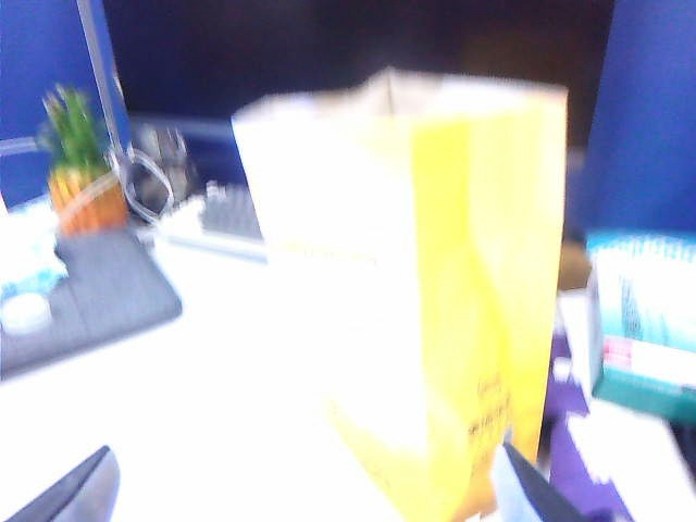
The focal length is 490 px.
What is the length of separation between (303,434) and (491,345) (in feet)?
0.691

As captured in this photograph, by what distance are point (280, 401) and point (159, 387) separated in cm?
12.1

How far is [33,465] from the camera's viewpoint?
396 mm

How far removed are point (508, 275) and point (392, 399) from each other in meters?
0.101

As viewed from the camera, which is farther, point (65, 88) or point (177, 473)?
point (65, 88)

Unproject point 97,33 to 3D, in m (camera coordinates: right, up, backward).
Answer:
(-0.460, 0.405, -0.889)

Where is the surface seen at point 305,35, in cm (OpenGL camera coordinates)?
(-5.6, 25.7, -56.9)

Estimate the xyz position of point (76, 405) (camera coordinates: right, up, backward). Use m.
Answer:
(-0.255, -0.134, -0.457)

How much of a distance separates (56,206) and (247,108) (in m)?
0.337

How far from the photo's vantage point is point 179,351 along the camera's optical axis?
526 millimetres

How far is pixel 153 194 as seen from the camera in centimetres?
80.3

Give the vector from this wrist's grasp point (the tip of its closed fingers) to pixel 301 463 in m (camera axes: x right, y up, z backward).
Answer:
(-0.033, -0.125, -0.297)

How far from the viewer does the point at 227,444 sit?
41.2 centimetres

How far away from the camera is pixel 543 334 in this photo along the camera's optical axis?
289 mm

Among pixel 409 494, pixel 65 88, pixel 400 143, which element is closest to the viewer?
pixel 400 143

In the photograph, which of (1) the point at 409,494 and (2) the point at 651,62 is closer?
(1) the point at 409,494

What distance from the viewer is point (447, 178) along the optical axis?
0.230 m

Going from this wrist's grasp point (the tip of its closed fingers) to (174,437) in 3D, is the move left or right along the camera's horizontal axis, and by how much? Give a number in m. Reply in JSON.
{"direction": "left", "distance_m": 0.143}

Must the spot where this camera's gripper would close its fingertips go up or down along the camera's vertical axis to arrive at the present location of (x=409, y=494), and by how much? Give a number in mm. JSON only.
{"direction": "down", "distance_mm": 115}

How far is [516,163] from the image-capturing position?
24.4cm

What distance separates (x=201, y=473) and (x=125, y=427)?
9.3cm

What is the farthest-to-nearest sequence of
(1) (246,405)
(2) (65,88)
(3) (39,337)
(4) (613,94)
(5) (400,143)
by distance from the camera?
1. (2) (65,88)
2. (4) (613,94)
3. (3) (39,337)
4. (1) (246,405)
5. (5) (400,143)

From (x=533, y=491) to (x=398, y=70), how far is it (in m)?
0.527

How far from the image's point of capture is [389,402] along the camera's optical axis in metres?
0.298

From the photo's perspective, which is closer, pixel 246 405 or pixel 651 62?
pixel 246 405

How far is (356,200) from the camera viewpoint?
236 millimetres

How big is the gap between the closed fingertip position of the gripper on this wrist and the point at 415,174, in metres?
0.147
